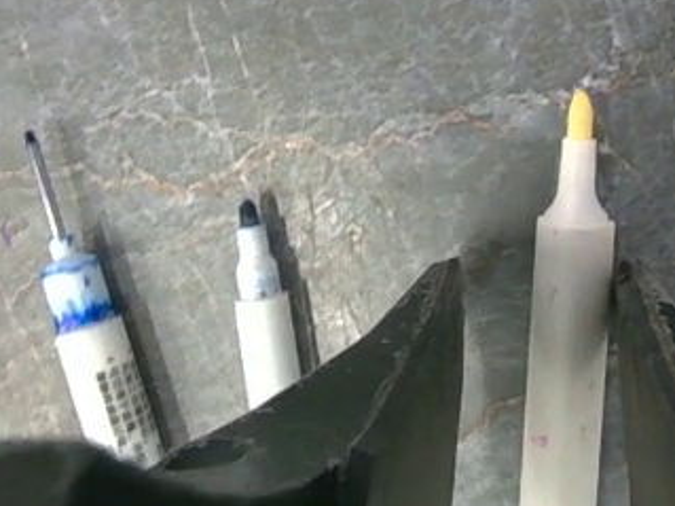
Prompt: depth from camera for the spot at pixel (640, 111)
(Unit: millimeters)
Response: 141 mm

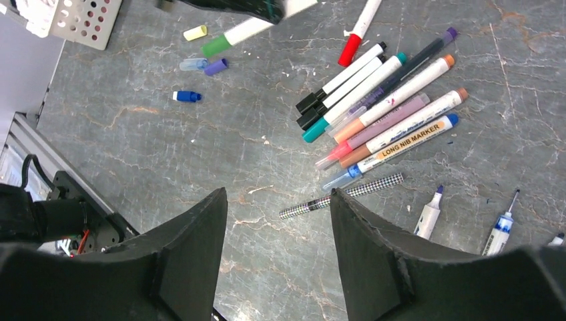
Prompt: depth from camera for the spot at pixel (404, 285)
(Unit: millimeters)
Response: 60 mm

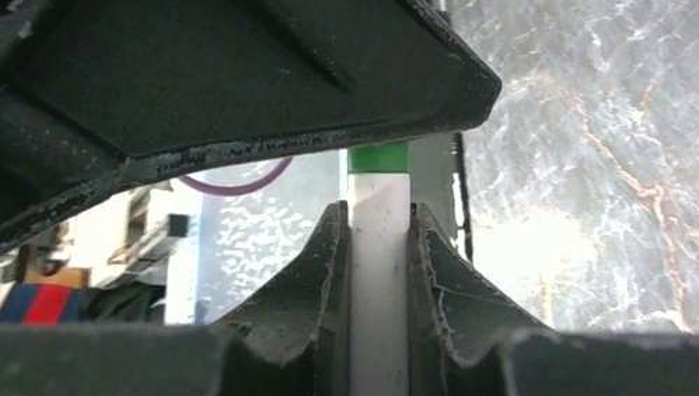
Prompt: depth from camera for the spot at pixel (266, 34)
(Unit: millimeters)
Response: 105 mm

